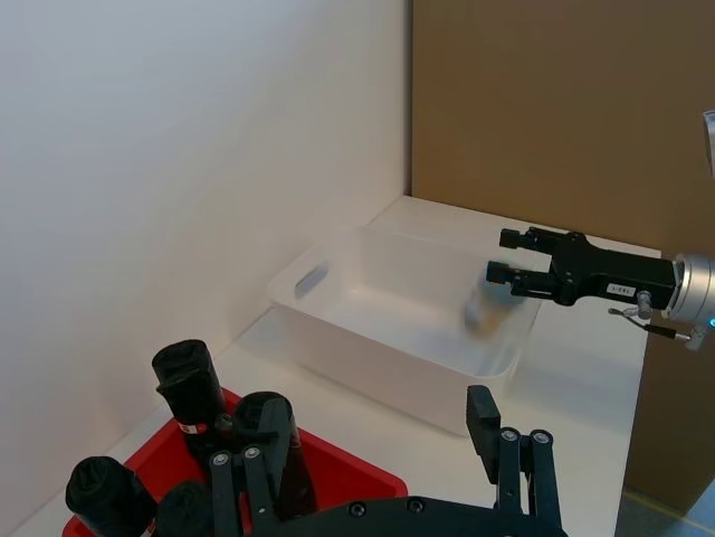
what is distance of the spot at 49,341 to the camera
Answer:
40.9 centimeters
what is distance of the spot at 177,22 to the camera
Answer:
43.6 centimeters
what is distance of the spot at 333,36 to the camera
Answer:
65.0 centimeters
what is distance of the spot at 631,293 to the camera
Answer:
37.2 centimeters
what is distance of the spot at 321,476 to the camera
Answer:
41.9 centimeters
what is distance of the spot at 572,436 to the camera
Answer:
48.1 centimeters
